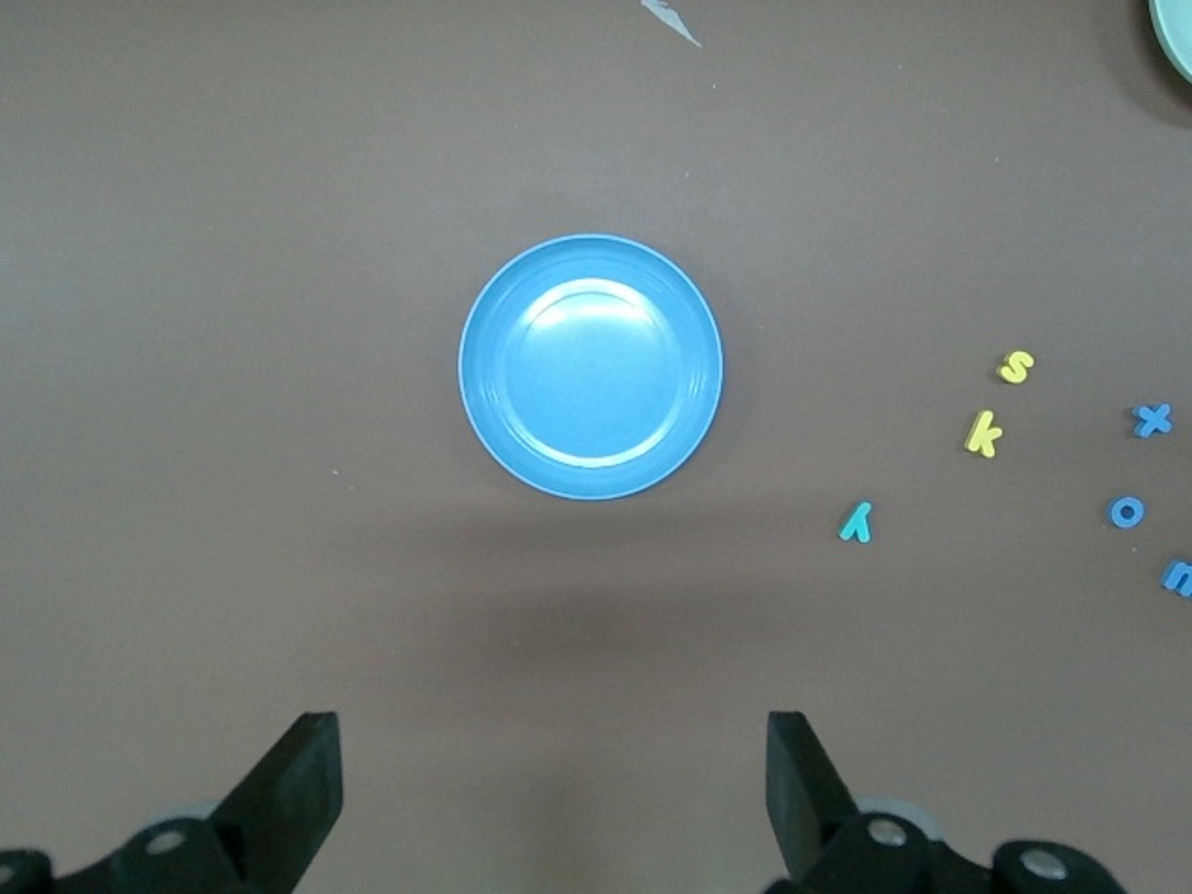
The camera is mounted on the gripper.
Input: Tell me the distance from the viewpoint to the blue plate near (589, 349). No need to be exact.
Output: About 0.56 m.
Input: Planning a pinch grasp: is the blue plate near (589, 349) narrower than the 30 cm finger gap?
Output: Yes.
